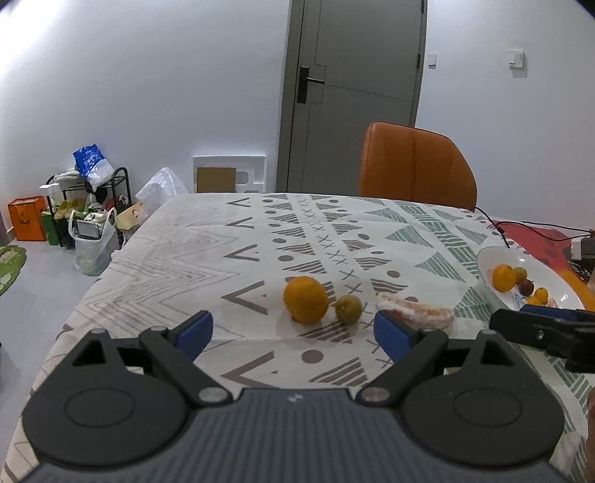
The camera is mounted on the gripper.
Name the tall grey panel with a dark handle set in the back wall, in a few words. a closed door
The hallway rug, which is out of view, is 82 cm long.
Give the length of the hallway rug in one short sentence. The hallway rug is 82 cm long.
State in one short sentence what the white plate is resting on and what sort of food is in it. The white plate is on the patterned tablecloth and has fruit in it.
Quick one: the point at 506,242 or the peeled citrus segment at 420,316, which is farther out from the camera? The point at 506,242.
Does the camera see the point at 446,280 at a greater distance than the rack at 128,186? No.
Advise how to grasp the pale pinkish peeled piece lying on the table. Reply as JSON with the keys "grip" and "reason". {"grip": "close gently across its narrow side", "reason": "it looks soft and could be crushed"}
